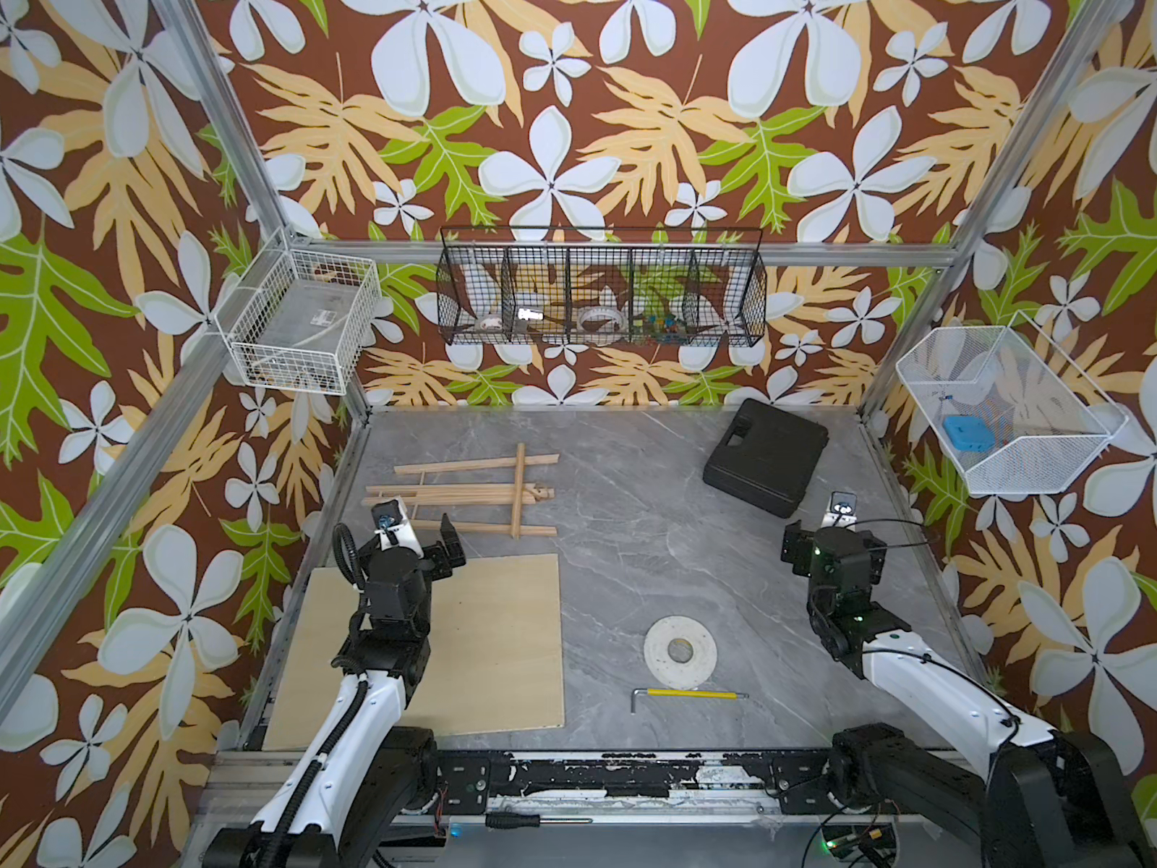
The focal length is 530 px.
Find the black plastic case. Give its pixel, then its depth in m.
(768, 450), 1.107 m
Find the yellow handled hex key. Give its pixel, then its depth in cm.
(646, 691), 83.8 cm
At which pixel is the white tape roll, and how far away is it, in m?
(671, 673), 0.854 m
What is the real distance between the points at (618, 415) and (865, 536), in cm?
58.7
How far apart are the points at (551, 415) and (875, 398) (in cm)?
75.1
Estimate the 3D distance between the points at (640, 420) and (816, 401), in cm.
43.3
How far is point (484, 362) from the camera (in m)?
1.172
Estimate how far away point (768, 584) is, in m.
0.958
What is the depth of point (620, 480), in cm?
111.1
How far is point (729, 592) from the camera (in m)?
0.951
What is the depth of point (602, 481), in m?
1.107
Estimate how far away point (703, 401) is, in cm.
126.0
